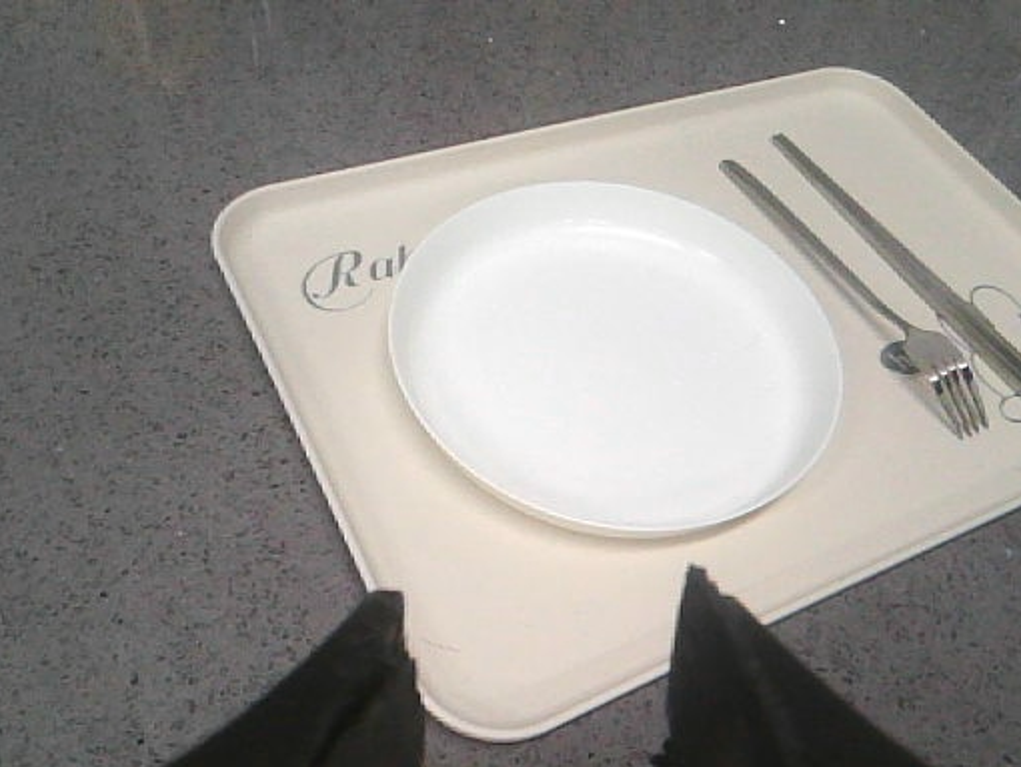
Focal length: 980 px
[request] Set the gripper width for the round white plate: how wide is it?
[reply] around 18.0cm
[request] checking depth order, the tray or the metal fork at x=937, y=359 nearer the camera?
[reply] the tray
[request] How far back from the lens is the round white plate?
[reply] around 40.6cm
